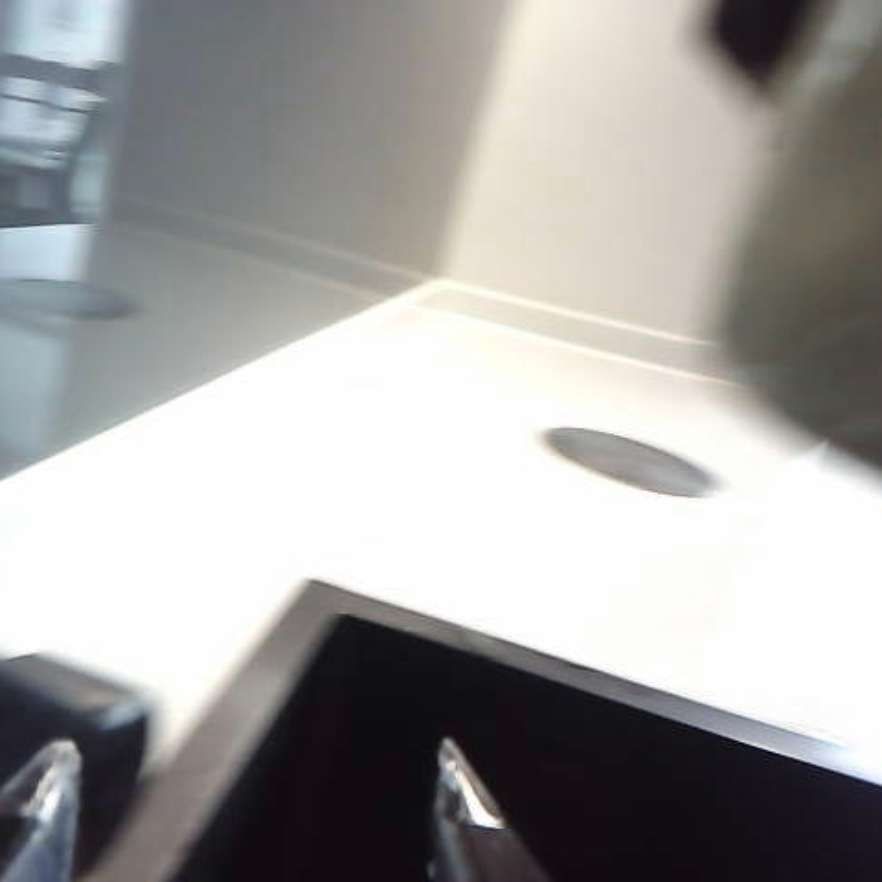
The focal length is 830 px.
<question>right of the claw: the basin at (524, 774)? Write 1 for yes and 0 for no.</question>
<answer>1</answer>
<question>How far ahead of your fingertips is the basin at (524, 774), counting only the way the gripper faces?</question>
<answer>Roughly 21.2 centimeters</answer>
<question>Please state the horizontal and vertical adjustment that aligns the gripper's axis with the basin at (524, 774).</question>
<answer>Right 9.8 centimeters, down 25.6 centimeters</answer>
